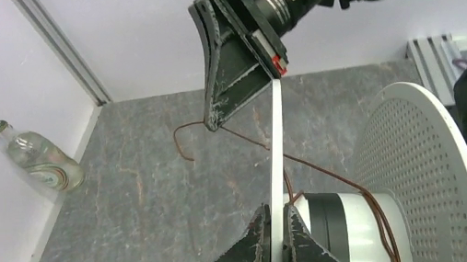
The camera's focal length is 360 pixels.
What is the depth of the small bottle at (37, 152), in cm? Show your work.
Physical span ≈ 6.2 cm
Endpoints: (25, 168), (48, 140)
Apparent span = √((48 − 25)² + (168 − 140)²) = 36 px
Depth = focal length × physical span / apparent span = 360 × 6.2 / 36 = 62.0 cm
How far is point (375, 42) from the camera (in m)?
0.776
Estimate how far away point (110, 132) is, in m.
0.778
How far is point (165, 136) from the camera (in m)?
0.741
